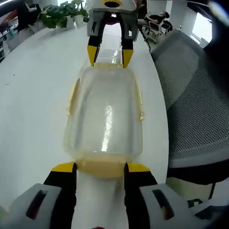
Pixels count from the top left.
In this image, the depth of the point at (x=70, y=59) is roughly thirty centimetres.
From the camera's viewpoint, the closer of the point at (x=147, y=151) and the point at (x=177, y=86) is the point at (x=147, y=151).
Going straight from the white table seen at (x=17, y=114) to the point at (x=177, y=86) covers forty-seven centimetres.
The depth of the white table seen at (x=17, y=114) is nineteen centimetres.
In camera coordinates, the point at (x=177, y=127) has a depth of twenty-one centimetres.
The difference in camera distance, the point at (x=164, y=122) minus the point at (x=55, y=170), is fourteen centimetres.
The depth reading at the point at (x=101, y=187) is fourteen centimetres.
